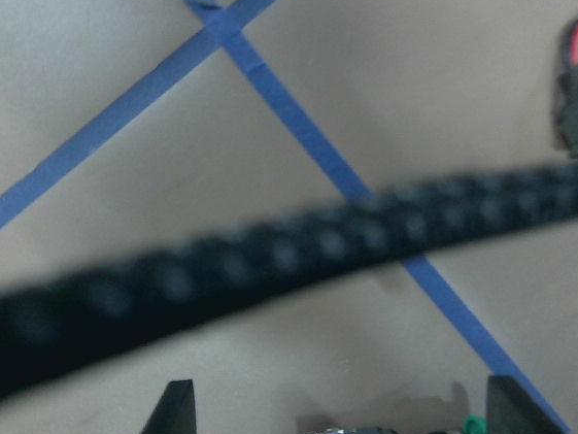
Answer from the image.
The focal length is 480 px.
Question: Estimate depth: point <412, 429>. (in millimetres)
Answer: ~210 mm

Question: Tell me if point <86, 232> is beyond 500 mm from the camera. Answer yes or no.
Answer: no

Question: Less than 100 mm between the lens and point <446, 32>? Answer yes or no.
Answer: no

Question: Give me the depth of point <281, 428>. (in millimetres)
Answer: ~206 mm

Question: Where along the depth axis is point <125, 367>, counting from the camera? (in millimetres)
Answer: ~201 mm

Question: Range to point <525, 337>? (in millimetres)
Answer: ~210 mm

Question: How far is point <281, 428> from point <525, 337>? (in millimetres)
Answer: ~115 mm

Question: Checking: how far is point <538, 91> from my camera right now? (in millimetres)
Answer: ~203 mm

